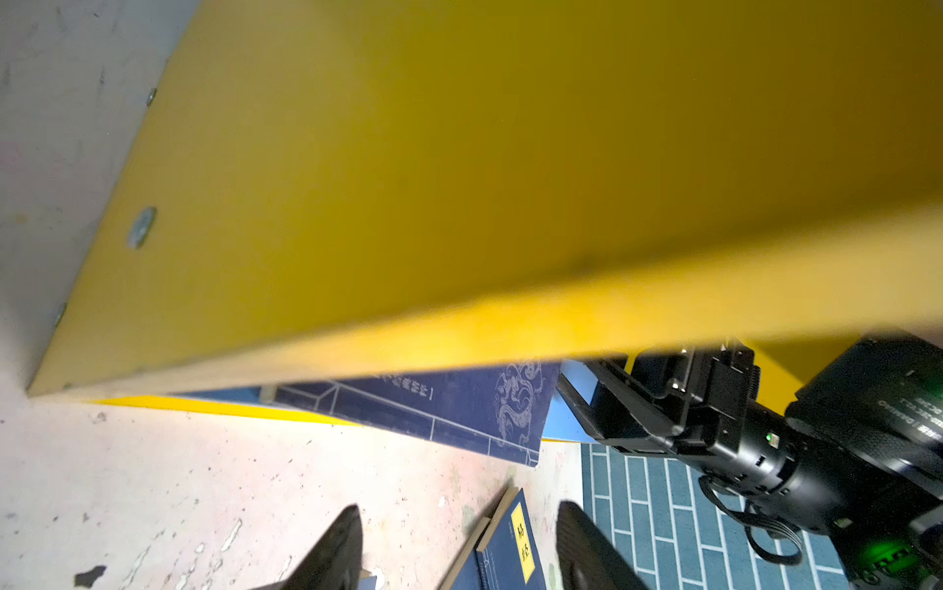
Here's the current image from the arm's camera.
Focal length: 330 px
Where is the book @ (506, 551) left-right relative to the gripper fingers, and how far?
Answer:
Right: 6 cm.
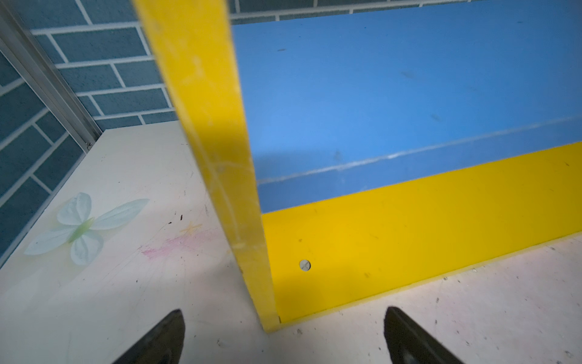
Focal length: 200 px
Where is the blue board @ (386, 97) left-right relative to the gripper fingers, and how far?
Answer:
Right: 4 cm.
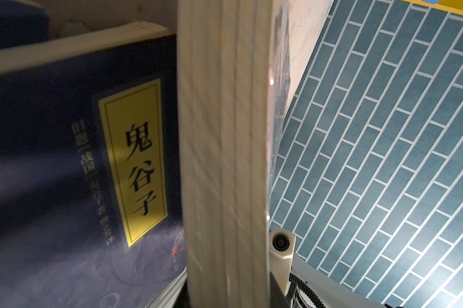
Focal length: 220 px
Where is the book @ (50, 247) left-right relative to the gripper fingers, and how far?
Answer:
Left: 7 cm.
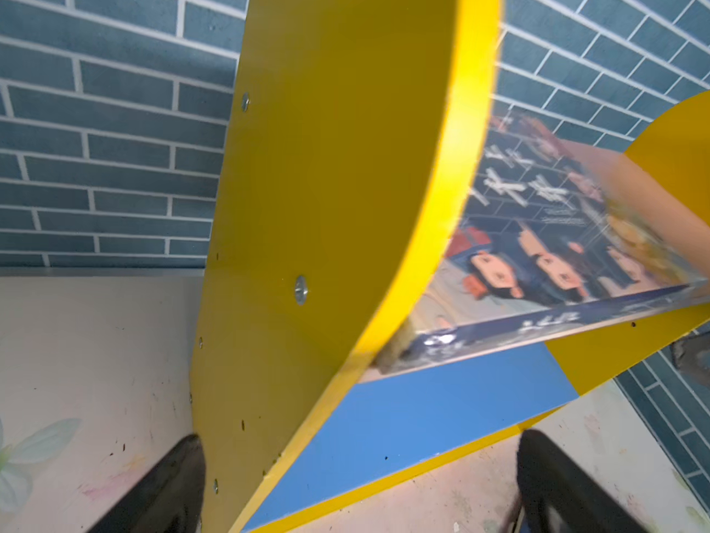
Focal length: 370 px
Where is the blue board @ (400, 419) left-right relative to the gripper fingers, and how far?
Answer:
Right: 5 cm.
